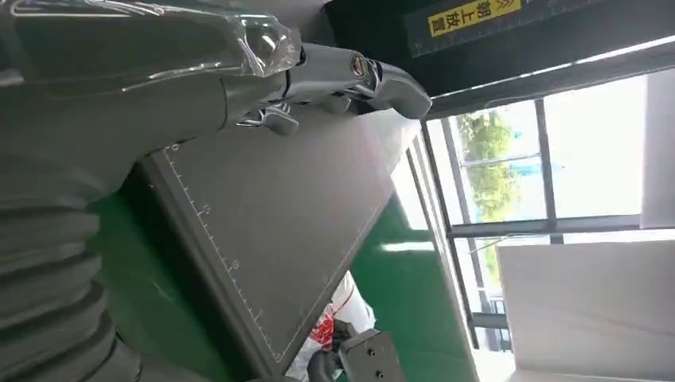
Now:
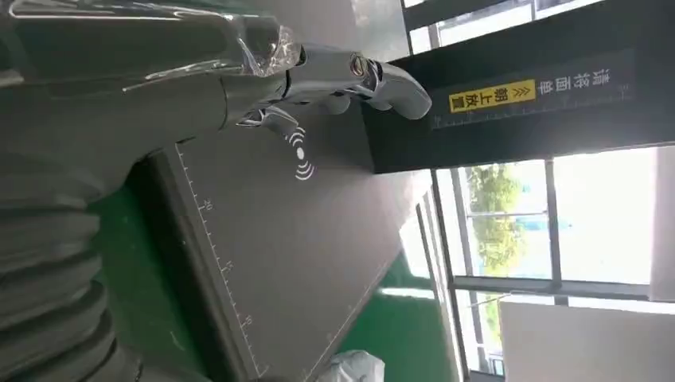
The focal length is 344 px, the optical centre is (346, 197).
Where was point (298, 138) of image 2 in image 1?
hidden
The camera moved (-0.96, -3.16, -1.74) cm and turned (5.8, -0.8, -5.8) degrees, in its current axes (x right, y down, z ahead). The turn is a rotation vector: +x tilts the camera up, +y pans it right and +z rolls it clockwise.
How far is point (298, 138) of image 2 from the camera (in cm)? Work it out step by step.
Match in image 1: hidden, so can't triangulate
Estimated depth ≈ 40.0 cm
